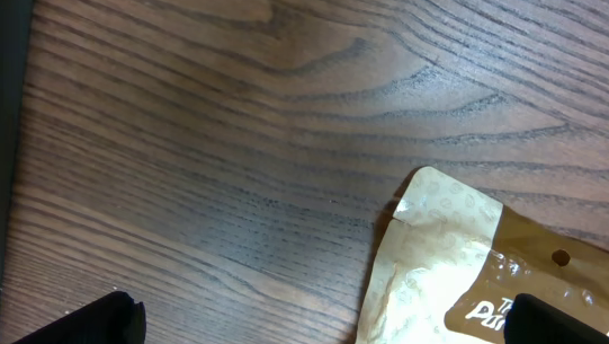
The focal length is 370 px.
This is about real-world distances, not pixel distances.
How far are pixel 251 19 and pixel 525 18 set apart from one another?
4.25 inches

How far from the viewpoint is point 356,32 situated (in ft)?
0.489

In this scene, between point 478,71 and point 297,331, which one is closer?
point 478,71

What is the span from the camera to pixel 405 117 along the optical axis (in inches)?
6.17

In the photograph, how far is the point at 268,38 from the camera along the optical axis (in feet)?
0.502

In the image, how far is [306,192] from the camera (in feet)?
0.562

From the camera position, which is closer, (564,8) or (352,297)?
(564,8)

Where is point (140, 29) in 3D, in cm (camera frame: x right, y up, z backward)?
(-6.9, 6.0, -15.7)

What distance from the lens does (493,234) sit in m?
0.157

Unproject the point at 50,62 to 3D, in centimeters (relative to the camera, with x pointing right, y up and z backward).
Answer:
(-11.3, 4.8, -16.5)

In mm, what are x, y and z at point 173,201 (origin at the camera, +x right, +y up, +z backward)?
(-64, -14, -180)

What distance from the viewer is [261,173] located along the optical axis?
17.1 cm

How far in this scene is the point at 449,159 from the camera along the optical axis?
16.0 centimetres

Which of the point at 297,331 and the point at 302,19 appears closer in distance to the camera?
the point at 302,19

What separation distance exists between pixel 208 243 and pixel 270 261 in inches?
1.29

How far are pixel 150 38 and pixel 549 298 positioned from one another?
208 mm

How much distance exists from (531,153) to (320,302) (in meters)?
0.123

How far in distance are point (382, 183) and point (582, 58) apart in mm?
93

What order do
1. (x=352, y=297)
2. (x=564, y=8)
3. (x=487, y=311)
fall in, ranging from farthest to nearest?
(x=352, y=297)
(x=487, y=311)
(x=564, y=8)

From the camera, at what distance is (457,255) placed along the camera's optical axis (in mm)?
155

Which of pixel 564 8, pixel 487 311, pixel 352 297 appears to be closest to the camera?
pixel 564 8

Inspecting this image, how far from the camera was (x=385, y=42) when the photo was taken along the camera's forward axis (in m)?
0.149
